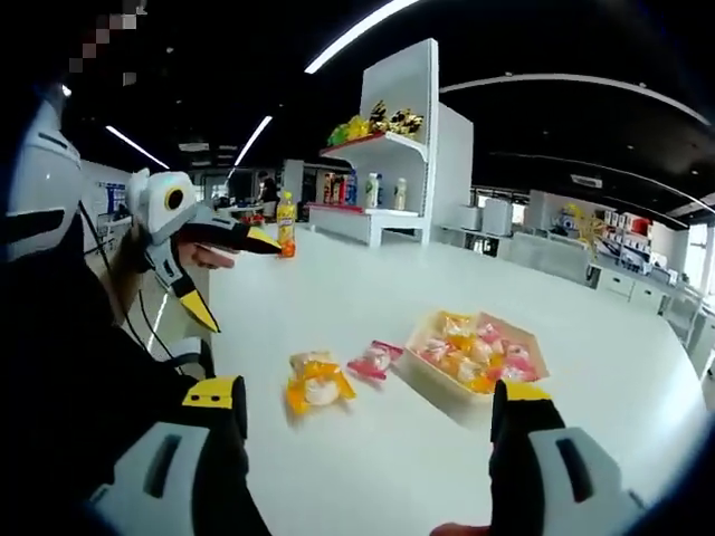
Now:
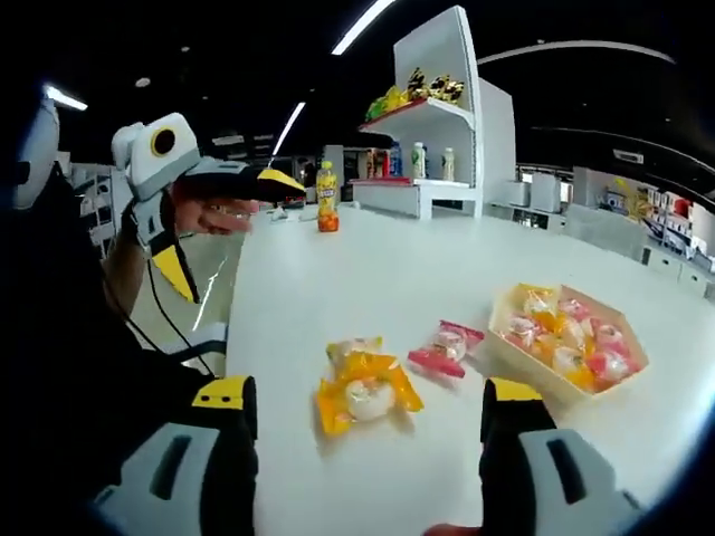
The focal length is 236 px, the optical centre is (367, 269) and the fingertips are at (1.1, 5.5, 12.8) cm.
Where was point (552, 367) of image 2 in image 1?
[454, 377]
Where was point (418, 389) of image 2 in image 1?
[353, 386]
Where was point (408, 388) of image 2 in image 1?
[346, 385]
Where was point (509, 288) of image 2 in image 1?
[433, 314]
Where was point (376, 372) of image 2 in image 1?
[325, 374]
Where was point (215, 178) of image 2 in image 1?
[211, 229]
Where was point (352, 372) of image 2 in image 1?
[308, 373]
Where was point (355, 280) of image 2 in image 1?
[309, 305]
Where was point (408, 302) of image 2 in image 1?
[350, 324]
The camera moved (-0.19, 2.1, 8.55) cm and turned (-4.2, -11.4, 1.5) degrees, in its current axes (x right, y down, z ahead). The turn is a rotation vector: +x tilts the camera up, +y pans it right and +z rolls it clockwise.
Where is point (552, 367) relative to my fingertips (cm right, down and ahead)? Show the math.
In image 1: (454, 377)
Lens distortion: too large to triangulate
Depth ≈ 14.5 cm
Right of the camera ≈ 16.2 cm
Down from the camera ≈ 8.7 cm
Offset = (right, down, depth) - fingertips = (16.2, 8.7, 14.5) - (1.1, 5.5, 12.8) = (15.1, 3.2, 1.7) cm
Between the fingers? no
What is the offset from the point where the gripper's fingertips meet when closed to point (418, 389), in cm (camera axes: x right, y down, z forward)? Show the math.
In image 1: (353, 386)
Lens distortion: too large to triangulate
Depth ≈ 16.5 cm
Right of the camera ≈ 4.0 cm
Down from the camera ≈ 9.4 cm
Offset = (right, down, depth) - fingertips = (4.0, 9.4, 16.5) - (1.1, 5.5, 12.8) = (2.9, 3.9, 3.7) cm
Between the fingers? no
